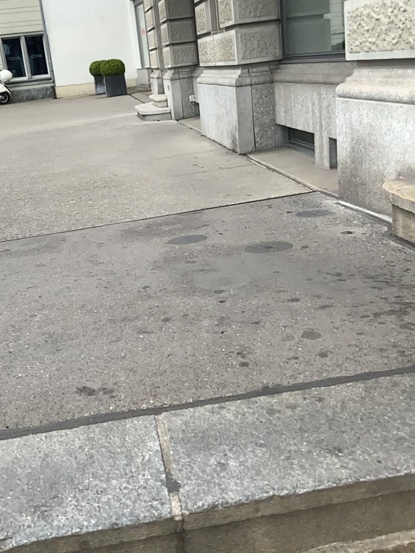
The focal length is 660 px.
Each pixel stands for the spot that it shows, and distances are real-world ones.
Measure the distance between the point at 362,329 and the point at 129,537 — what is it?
0.91 meters

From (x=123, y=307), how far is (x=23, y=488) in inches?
40.1

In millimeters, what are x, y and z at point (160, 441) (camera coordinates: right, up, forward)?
(-96, -336, 1350)

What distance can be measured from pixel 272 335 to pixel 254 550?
70cm

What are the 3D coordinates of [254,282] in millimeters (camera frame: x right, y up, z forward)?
(161, -22, 2319)

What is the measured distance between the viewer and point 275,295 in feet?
7.10

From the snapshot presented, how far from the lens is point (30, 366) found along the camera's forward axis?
5.86ft

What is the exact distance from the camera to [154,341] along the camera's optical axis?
6.17 ft

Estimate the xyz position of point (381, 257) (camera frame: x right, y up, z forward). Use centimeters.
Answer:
(63, 7, 244)

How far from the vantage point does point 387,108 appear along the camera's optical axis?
9.43 feet

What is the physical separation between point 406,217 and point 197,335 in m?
1.16

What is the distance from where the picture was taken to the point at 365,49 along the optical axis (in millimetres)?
3010

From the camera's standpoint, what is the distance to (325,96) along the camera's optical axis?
420cm

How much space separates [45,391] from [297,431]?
0.64 meters

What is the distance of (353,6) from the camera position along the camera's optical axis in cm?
311

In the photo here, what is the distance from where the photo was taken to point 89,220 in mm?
3840

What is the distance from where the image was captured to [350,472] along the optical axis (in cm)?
121

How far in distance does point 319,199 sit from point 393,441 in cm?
256
